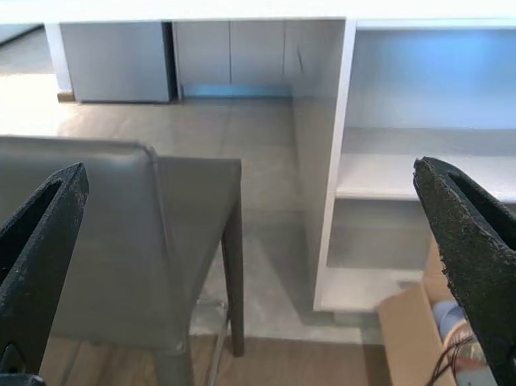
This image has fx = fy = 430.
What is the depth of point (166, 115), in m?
2.425
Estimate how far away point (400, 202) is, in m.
1.271
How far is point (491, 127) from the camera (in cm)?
109.9
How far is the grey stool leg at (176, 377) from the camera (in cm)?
51.4
